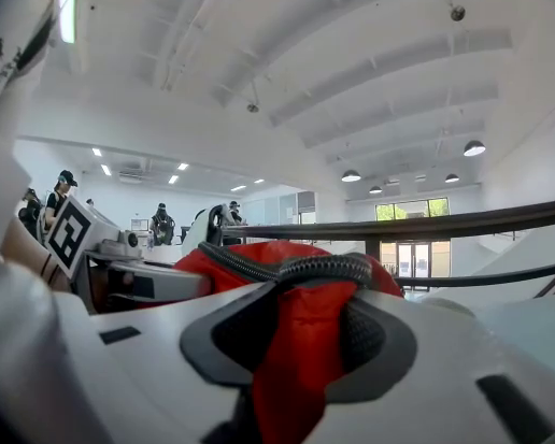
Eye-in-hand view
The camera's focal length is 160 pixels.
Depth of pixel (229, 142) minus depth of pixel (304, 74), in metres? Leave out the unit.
1.15
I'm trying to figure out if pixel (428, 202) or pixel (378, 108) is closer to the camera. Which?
pixel (378, 108)
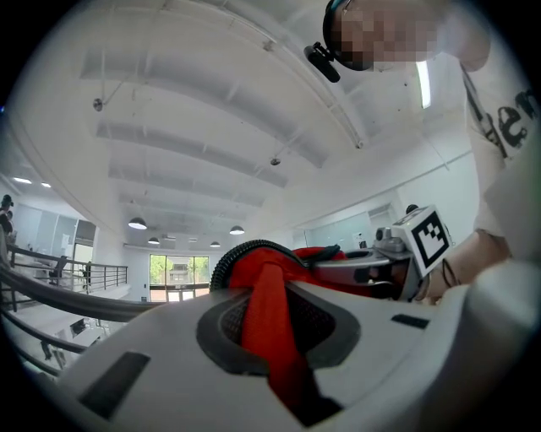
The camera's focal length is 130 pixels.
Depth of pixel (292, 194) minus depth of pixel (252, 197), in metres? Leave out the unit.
-0.81
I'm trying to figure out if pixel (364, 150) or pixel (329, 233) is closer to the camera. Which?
pixel (364, 150)
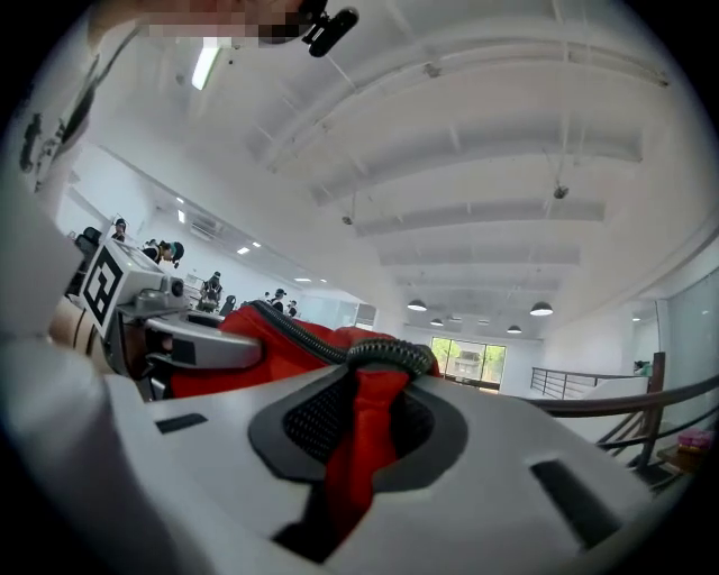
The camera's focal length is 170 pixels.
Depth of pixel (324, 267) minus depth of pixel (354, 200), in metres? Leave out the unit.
0.97
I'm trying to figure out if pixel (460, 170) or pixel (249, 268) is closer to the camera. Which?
pixel (460, 170)
